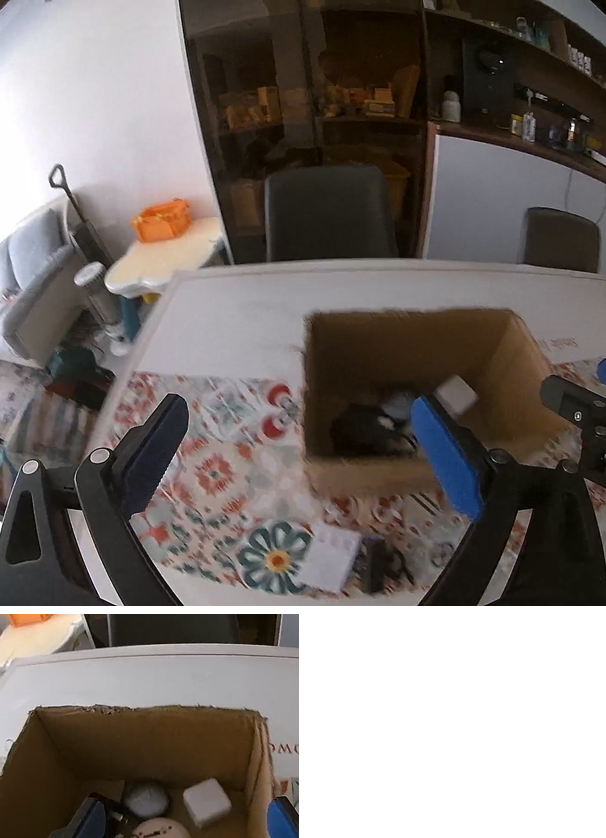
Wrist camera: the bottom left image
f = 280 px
Let's figure out how wide the white charger cube at (206,801) is.
Answer:
4.7 centimeters
